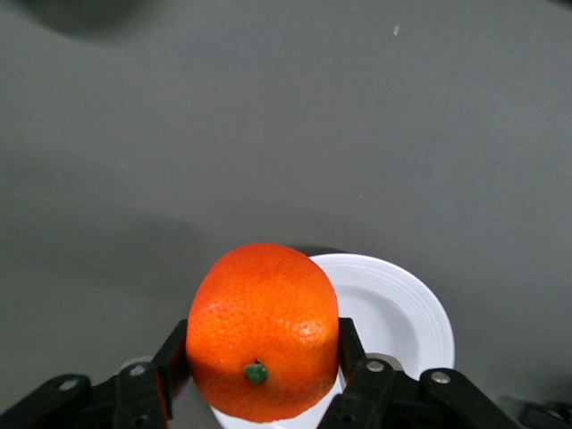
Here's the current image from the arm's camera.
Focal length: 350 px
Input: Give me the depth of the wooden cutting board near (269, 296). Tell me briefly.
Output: I'd need a view that shows the wooden cutting board, and this one doesn't.
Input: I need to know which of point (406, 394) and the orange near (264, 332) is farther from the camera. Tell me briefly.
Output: The orange near (264, 332), I'd say.
